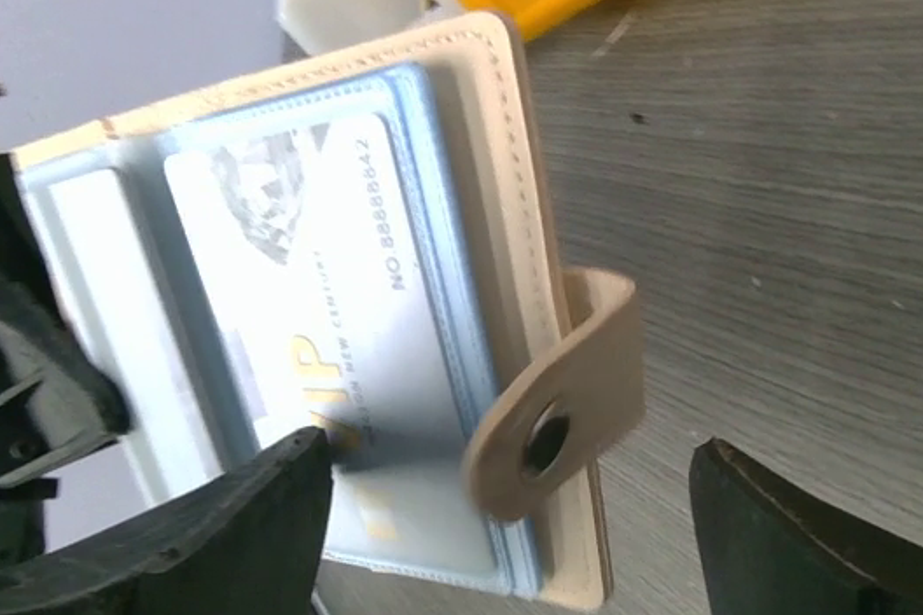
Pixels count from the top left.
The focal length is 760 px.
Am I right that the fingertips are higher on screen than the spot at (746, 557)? Yes.
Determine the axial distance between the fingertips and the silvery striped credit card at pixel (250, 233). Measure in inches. 0.9 in.
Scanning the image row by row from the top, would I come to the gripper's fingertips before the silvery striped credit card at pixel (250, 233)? No.
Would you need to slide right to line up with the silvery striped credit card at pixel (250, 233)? No.
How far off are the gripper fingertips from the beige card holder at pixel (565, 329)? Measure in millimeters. 41 mm.
